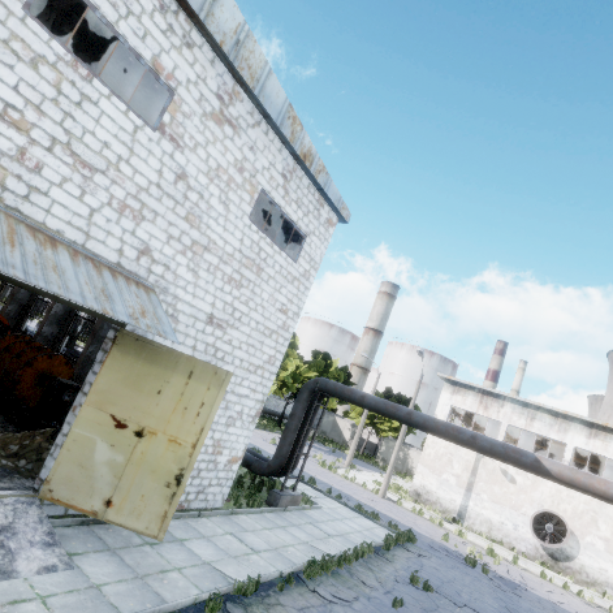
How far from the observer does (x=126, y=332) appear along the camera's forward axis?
30.4 ft

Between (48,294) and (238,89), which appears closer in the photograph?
(48,294)

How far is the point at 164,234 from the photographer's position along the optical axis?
9771 millimetres

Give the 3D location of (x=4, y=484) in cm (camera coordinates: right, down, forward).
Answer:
(-631, 373, 852)

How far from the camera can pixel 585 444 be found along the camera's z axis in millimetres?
28064

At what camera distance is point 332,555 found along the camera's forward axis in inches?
520

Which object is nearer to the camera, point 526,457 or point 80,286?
point 80,286

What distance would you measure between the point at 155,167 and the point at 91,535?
8088 millimetres

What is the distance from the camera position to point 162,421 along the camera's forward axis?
9124mm

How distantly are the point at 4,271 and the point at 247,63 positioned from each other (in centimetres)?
771

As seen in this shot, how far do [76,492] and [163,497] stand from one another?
70.4 inches

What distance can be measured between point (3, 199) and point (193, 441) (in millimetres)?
5918

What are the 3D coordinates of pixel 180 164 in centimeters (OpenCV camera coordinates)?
(-297, -332, 973)

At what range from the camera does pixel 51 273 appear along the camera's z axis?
266 inches

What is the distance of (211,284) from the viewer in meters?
11.3

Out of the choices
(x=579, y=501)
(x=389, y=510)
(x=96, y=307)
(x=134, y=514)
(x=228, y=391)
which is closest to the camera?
(x=96, y=307)

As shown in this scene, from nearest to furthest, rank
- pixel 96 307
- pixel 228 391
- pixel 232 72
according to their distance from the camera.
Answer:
pixel 96 307 < pixel 232 72 < pixel 228 391

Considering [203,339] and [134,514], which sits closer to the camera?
[134,514]

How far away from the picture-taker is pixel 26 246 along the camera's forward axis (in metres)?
6.75

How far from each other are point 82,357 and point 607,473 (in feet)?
146

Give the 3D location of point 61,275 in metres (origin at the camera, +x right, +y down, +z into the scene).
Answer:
(-4.15, -0.53, 6.97)

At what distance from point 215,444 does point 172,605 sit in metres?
5.61

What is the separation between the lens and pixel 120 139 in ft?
27.8
